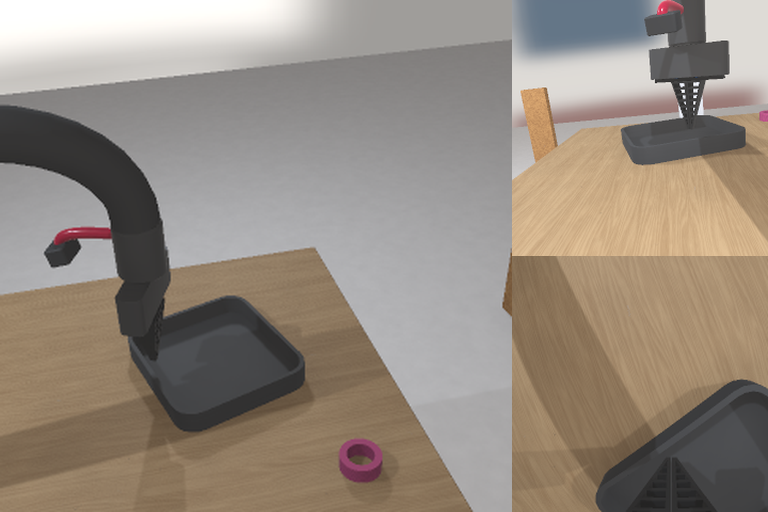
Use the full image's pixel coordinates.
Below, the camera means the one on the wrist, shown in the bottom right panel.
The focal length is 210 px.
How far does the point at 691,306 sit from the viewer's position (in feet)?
0.607

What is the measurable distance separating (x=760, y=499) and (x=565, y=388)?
0.873 ft

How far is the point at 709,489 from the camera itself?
0.688 feet

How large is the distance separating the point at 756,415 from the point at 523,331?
267 mm

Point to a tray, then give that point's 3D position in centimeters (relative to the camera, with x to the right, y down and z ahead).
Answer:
(724, 459), at (8.9, 8.1, 20.2)

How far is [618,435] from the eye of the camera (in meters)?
0.215

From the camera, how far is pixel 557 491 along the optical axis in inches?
9.45

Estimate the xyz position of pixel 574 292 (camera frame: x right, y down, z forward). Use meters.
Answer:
(-0.068, -0.093, 0.196)

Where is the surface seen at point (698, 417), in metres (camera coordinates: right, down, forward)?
(0.049, 0.028, 0.170)

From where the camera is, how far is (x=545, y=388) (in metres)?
0.217

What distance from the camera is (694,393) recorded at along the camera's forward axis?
198 millimetres

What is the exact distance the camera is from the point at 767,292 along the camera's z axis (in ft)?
0.562

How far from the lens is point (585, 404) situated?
21.3cm
